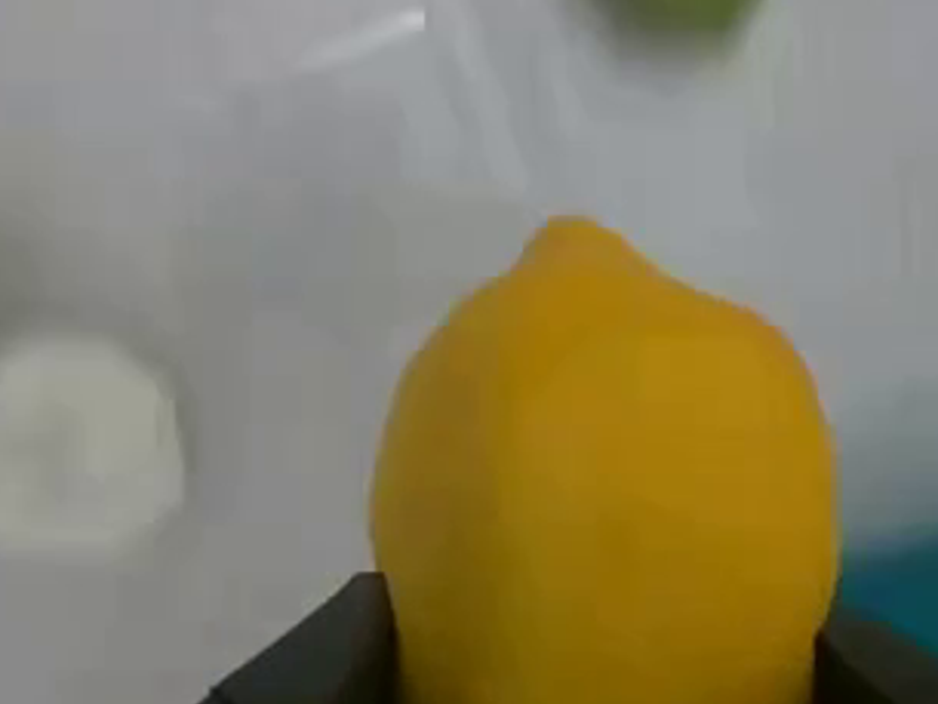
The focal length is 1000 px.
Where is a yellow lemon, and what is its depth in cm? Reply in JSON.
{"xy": [610, 591], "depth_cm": 8.2}
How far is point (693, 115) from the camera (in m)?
0.268
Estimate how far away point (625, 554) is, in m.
0.082
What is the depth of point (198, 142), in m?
0.251
